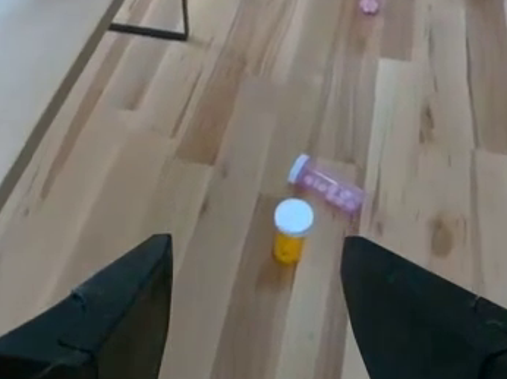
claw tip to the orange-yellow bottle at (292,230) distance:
22.3 centimeters
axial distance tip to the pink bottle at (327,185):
28.3 centimeters
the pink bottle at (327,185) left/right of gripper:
right
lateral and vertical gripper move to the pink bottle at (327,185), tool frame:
right 7.8 centimeters; down 9.0 centimeters
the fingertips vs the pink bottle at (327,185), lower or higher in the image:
lower
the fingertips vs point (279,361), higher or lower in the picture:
higher
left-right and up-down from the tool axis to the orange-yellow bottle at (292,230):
right 3.7 centimeters; down 9.2 centimeters
